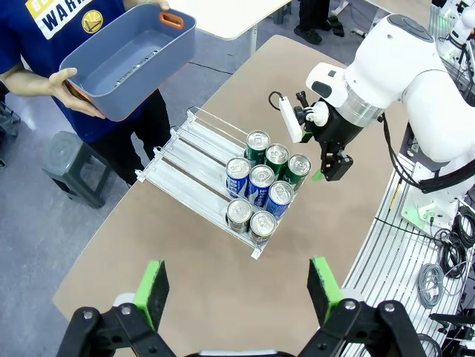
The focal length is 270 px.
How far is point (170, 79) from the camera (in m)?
2.05
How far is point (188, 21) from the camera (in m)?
0.52
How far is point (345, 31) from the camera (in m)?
2.36
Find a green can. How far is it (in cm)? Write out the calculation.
Pixel: (299, 165)
Opposite edges: (287, 165), (305, 176)
Apparent size = √((305 − 287)² + (176 − 165)²) = 21 px
Physical size ≈ 4.4 cm
Distance from the camera = focal length × physical size ÷ apparent size = 270 × 4.4 ÷ 21 = 56.6 cm
